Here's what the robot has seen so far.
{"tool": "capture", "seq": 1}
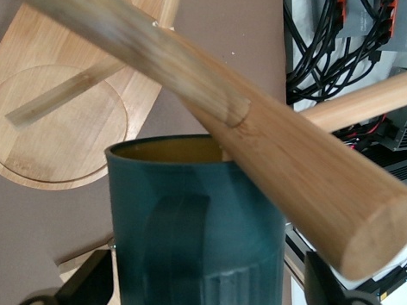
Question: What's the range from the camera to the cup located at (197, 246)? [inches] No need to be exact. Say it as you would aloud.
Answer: four inches

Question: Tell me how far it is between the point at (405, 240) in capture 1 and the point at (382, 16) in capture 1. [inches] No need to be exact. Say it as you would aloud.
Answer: fifteen inches

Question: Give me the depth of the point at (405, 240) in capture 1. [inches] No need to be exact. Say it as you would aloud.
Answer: three inches

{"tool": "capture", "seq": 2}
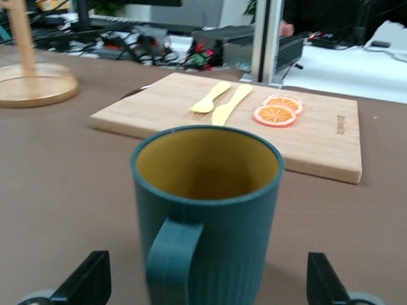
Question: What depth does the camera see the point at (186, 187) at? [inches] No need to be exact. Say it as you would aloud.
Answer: nine inches

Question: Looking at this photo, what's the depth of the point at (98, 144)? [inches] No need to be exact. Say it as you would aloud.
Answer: sixteen inches

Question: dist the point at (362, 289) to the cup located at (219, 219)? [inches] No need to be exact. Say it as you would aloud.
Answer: five inches

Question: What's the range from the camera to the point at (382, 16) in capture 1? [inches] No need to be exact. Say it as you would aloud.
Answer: fourteen inches

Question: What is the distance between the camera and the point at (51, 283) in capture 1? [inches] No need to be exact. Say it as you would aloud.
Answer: sixteen inches

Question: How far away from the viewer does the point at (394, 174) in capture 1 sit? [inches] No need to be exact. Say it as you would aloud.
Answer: twenty-one inches

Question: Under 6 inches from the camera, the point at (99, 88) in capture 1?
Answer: no

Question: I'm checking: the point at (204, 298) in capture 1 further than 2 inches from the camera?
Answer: yes

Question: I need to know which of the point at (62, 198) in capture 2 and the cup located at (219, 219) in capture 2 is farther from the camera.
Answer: the point at (62, 198) in capture 2

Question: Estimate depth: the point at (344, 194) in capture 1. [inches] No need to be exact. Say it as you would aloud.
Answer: three inches

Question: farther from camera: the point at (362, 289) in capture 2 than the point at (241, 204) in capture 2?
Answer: yes

